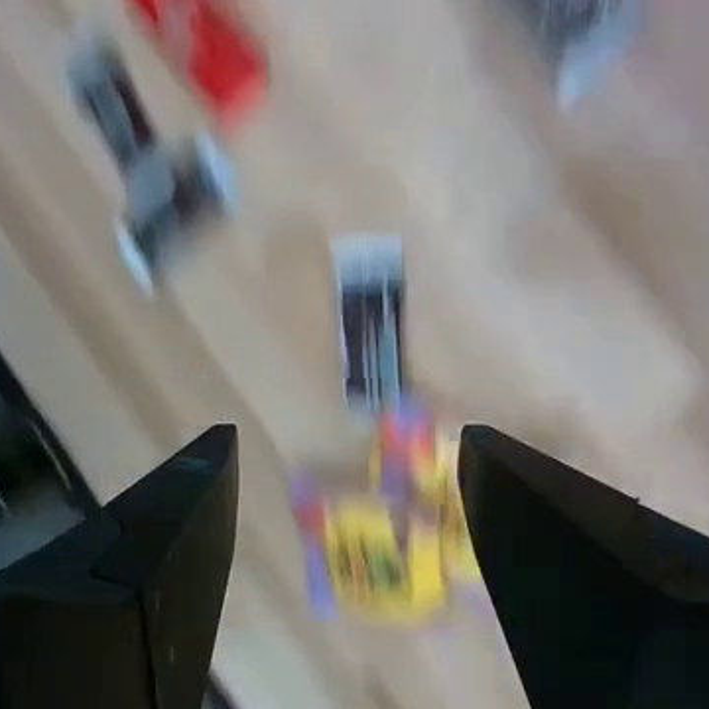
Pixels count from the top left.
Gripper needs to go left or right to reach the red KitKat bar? Left
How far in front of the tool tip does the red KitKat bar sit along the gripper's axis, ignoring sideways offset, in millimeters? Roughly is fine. 218 millimetres
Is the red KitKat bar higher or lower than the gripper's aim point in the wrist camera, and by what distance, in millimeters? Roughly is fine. 86 millimetres up
